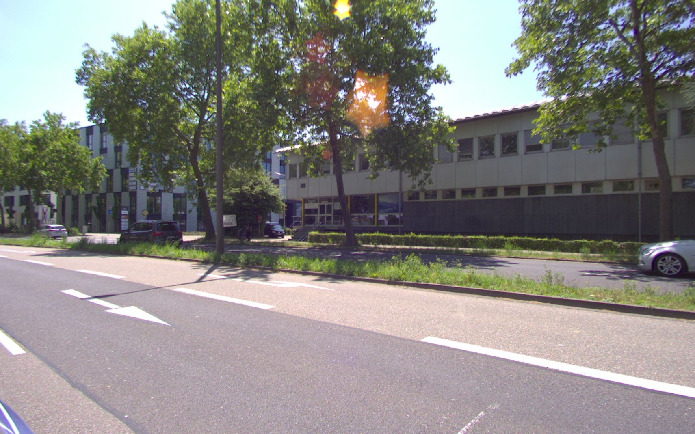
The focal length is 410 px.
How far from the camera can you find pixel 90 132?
67.9 meters

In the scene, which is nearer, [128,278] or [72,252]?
[128,278]

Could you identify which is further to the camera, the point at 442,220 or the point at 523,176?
the point at 442,220

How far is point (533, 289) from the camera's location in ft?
26.9

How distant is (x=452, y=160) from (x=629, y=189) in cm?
1055

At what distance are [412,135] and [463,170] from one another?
7.32 m

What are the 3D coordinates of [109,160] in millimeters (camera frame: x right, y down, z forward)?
(-39139, -8977, 64993)

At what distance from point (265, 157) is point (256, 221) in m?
23.4

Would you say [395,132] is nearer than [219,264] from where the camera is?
No

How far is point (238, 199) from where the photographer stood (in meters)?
43.5

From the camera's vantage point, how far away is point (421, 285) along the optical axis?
9201mm

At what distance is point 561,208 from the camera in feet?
83.4

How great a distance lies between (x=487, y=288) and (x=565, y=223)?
1985 cm

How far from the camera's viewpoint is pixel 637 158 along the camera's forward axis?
2267cm

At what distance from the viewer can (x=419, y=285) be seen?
9.21 meters

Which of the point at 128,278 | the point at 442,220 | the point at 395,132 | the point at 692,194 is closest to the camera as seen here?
the point at 128,278

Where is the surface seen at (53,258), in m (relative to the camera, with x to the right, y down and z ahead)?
(-13.42, 1.85, 17.92)

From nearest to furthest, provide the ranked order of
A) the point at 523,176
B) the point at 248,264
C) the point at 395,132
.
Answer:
the point at 248,264, the point at 395,132, the point at 523,176

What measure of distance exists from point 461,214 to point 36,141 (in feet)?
165

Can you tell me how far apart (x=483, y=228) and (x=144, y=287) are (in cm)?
2389

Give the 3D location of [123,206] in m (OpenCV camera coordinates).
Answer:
(-35.74, -1.69, 62.99)

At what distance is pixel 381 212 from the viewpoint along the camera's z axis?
3434 cm

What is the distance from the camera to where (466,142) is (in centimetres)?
2885
